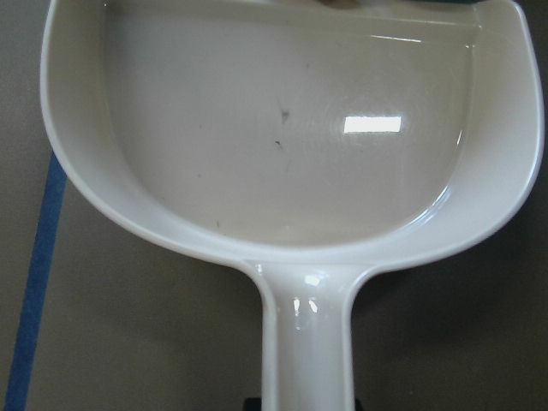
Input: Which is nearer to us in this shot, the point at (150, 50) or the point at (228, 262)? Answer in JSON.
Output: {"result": "point at (228, 262)"}
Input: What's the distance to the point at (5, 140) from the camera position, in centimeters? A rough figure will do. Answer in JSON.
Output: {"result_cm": 20}
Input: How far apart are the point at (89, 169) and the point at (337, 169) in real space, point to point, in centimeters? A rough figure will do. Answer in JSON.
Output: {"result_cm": 12}
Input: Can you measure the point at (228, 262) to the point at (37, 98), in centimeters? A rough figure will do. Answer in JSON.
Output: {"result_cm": 14}
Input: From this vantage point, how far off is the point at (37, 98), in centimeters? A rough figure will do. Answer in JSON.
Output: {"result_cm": 21}
